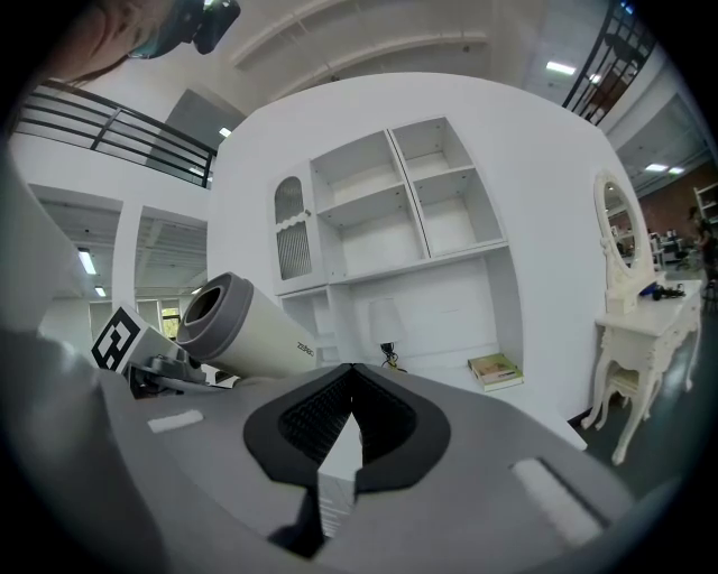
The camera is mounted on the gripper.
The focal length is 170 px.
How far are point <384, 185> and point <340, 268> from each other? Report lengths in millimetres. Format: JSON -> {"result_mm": 516}
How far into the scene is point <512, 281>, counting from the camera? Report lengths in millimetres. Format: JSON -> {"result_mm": 480}
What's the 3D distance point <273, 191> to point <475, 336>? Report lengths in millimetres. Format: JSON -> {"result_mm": 1265}
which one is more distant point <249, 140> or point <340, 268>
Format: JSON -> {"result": "point <249, 140>"}
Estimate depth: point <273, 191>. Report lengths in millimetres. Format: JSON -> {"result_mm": 786}
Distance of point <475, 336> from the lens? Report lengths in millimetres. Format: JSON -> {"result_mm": 700}
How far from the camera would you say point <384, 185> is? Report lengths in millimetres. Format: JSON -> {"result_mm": 843}
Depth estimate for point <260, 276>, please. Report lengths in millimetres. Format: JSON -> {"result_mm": 1114}
